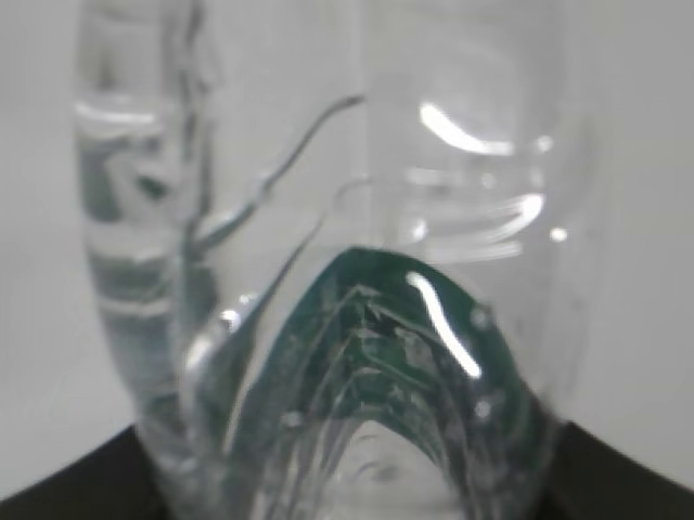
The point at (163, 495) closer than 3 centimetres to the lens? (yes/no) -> No.
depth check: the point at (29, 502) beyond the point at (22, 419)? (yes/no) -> No.
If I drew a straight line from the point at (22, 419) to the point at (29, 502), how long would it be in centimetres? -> 21.9
